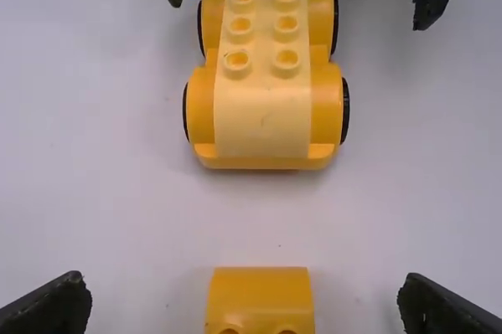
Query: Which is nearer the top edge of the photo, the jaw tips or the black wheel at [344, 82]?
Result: the black wheel at [344, 82]
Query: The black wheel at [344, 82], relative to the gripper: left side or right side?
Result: right
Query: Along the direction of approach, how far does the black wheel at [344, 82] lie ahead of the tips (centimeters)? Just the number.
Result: 5
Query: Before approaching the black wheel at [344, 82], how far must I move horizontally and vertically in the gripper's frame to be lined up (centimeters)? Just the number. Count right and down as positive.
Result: [4, -5]
